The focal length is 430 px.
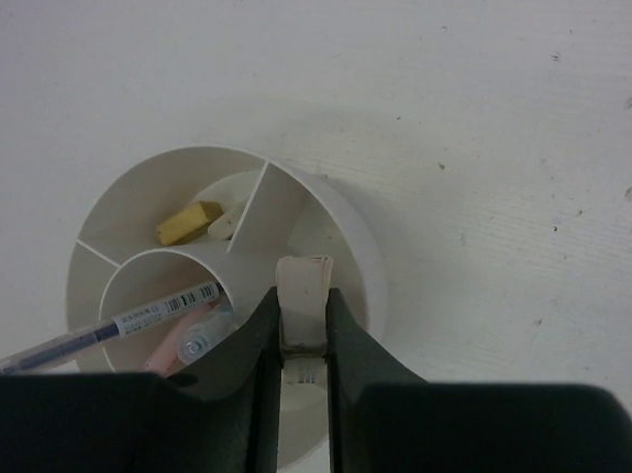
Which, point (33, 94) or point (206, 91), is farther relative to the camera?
point (33, 94)

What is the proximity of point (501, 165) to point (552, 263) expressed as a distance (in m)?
0.060

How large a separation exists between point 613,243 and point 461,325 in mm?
90

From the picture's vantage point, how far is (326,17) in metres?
0.262

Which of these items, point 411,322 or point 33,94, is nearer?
point 411,322

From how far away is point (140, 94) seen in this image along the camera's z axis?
0.991ft

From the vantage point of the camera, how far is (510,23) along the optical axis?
231 millimetres

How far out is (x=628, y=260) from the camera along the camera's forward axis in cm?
21.6

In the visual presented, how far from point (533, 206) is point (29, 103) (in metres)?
0.363

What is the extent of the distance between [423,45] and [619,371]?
0.208m

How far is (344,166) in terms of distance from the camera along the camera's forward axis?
260 mm

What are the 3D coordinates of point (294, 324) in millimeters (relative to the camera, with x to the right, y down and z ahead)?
(-7, 26, 129)

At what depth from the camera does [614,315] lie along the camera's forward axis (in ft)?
0.717

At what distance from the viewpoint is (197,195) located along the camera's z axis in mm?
255

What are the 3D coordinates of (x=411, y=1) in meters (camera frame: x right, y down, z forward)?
(0.055, -0.135, 0.247)

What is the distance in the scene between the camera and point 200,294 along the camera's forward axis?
0.613 ft

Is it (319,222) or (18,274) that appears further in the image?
(18,274)

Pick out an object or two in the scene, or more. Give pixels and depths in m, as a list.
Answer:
- pen (102, 335): 0.165 m
- tan eraser (187, 223): 0.236 m
- white dish (355, 245): 0.175 m
- pale eraser (303, 279): 0.132 m
